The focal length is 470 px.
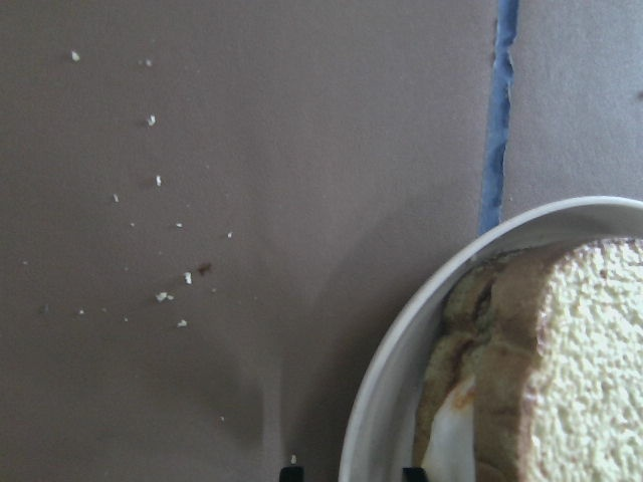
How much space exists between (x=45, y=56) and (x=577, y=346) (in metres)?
0.176

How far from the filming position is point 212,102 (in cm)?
15.3

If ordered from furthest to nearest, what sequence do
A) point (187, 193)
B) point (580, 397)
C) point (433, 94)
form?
1. point (433, 94)
2. point (187, 193)
3. point (580, 397)

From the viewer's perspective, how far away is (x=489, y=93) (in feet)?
0.597

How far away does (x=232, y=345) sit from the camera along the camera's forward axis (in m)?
0.161

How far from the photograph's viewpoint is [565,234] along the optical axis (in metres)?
0.193

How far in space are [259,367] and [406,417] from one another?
58 mm

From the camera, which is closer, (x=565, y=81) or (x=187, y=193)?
(x=187, y=193)

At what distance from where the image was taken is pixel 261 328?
0.164 m

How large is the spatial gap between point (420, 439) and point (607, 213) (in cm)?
12.1

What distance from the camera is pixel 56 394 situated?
14.7 cm

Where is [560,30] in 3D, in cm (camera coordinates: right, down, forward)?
(9.7, -8.7, 19.0)

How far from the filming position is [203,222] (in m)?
0.155

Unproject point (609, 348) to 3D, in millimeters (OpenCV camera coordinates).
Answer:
(84, 31, 136)

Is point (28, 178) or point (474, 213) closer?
point (28, 178)

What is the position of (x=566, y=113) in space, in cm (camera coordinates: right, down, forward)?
(10.1, -5.4, 19.3)

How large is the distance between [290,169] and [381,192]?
3.5cm

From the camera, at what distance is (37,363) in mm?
145

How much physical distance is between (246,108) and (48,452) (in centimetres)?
12.8

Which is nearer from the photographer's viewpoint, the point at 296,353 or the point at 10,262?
the point at 10,262

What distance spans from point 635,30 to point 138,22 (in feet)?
0.664

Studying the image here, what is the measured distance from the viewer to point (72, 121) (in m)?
0.142

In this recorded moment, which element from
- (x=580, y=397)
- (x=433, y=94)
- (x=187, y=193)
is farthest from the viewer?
(x=433, y=94)
